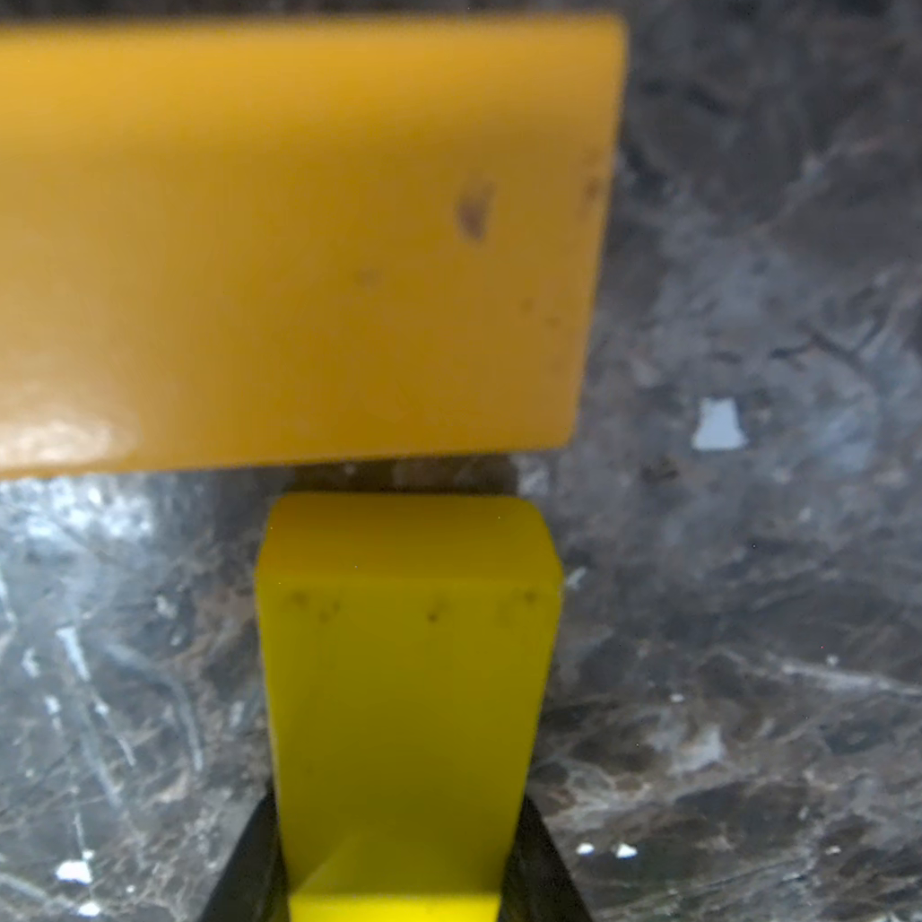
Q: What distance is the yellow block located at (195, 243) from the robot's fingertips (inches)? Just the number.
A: 3.3
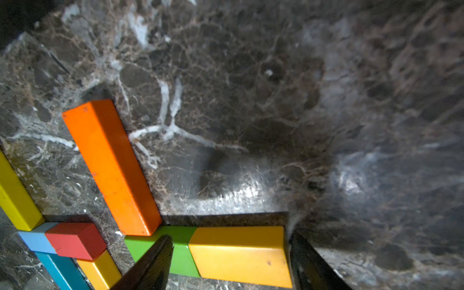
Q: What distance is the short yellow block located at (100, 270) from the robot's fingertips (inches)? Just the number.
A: 6.2
